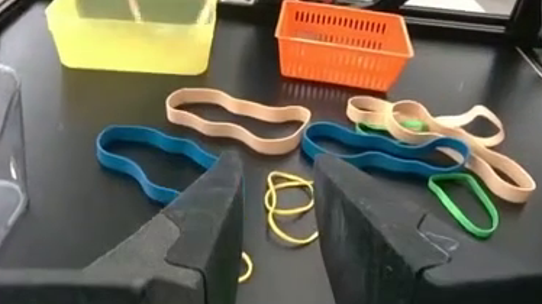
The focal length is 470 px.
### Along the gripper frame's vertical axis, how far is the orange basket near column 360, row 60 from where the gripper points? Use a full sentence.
The gripper's vertical error to the orange basket near column 360, row 60, expressed in its own frame, is 9.0 cm down.

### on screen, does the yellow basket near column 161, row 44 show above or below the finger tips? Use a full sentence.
The yellow basket near column 161, row 44 appears above the finger tips in the camera image.

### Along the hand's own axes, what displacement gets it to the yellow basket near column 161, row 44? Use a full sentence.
In the end effector's own frame, reaching the yellow basket near column 161, row 44 takes a move of 9.6 cm left, 7.3 cm down and 41.3 cm forward.

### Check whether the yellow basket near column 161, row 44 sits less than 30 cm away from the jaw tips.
No

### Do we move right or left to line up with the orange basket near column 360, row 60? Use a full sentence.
Compared with the jaws, the orange basket near column 360, row 60 is off to the right.

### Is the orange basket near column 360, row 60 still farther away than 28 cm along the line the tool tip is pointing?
Yes

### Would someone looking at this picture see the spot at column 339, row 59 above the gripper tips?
Yes.

